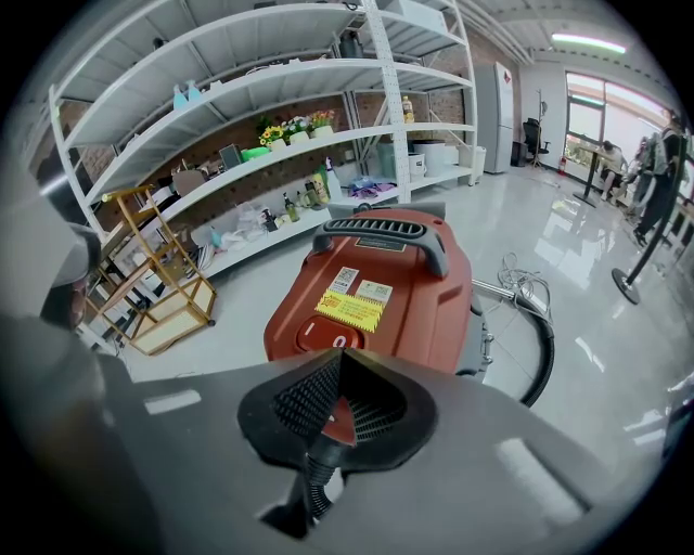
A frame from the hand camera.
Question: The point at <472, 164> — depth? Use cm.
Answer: About 117.0 centimeters.

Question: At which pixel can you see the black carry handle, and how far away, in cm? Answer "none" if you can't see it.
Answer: <380, 230>, 14.0 centimeters

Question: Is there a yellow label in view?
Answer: Yep.

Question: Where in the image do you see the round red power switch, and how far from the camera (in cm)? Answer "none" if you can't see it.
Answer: <332, 338>, 12.0 centimeters

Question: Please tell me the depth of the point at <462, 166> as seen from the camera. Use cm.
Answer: 129.7 centimeters or so.

